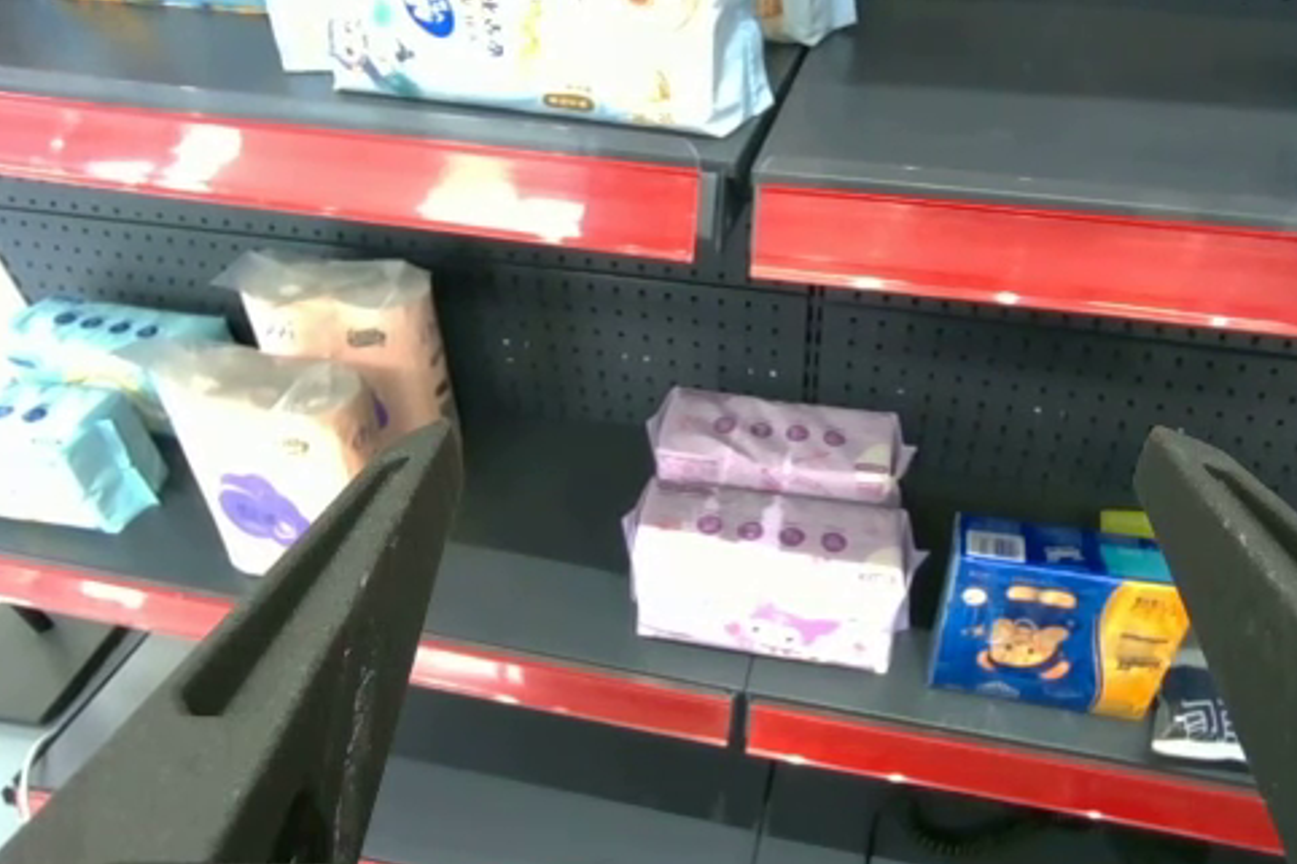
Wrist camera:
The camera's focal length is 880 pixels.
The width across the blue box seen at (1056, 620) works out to 16.5 cm.
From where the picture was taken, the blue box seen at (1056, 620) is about 60.6 cm away.
